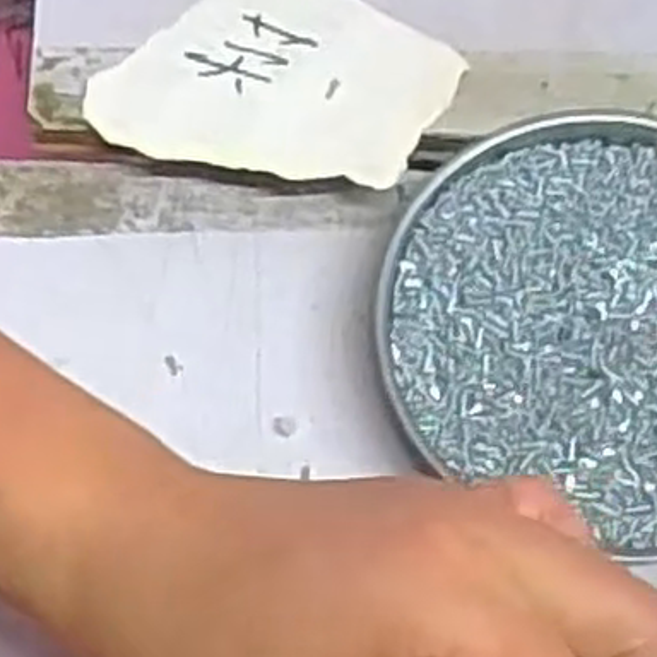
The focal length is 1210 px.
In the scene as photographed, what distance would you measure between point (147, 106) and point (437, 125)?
0.088 meters

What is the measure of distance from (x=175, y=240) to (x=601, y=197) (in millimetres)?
131

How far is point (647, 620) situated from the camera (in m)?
0.245

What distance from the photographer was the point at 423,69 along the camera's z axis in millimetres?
390

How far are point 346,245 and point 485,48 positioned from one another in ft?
0.256

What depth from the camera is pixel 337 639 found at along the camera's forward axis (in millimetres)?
228

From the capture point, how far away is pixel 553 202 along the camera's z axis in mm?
372

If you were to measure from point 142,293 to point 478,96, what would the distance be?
120 mm

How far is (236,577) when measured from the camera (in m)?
0.235

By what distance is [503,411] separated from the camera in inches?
13.82

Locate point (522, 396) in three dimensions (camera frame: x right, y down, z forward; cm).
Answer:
(5.7, 2.0, 35.3)

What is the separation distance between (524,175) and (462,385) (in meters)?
0.069

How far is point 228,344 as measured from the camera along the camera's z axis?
1.196 ft

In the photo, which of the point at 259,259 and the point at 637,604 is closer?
the point at 637,604

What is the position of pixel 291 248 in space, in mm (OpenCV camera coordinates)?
(-11, -24, 380)

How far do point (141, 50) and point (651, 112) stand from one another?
15.7cm

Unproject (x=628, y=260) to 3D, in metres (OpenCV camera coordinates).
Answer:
(0.091, -0.020, 0.367)

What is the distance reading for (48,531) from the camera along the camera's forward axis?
9.94 inches

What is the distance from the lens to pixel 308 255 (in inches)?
14.91

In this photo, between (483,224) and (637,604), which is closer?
(637,604)

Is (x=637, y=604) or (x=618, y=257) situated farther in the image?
(x=618, y=257)
